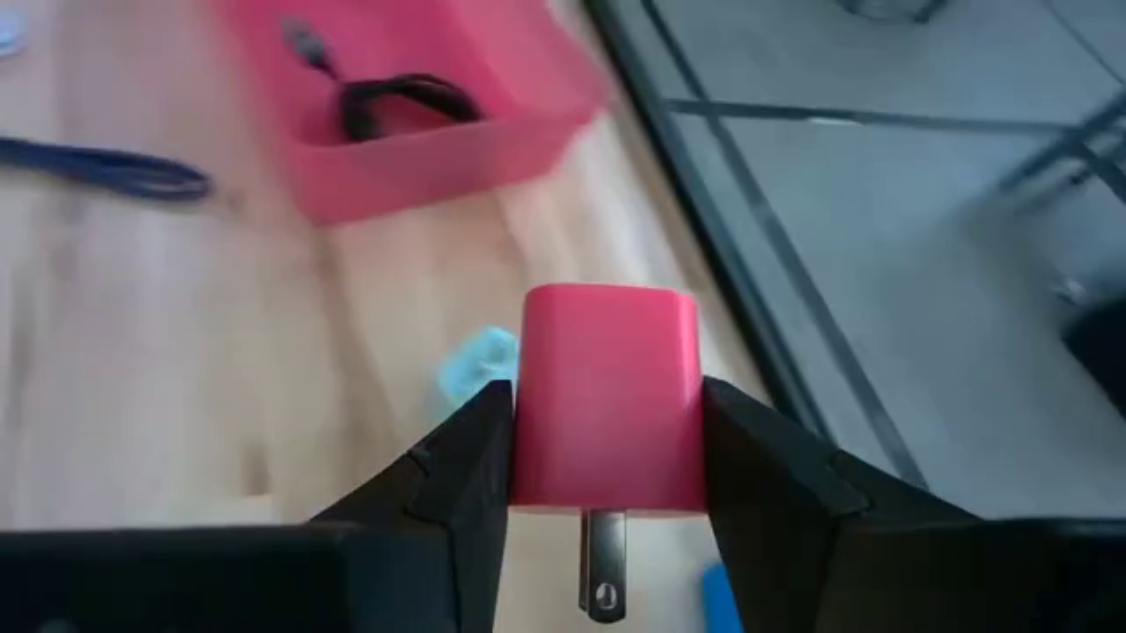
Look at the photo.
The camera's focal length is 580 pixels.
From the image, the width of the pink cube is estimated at 3.0 cm.
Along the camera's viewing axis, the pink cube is 9.3 cm out.
